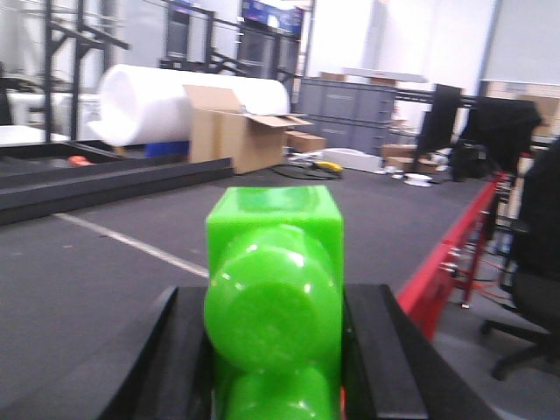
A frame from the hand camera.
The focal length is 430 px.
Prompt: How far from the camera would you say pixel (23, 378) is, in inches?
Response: roughly 21.9 in

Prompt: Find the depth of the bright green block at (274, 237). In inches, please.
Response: roughly 3.6 in

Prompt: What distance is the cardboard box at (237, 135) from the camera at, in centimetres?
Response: roughly 172.5 cm

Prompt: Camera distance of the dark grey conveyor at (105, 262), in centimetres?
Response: roughly 90.9 cm

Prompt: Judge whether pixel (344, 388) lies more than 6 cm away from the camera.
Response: yes

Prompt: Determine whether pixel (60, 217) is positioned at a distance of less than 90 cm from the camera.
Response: no

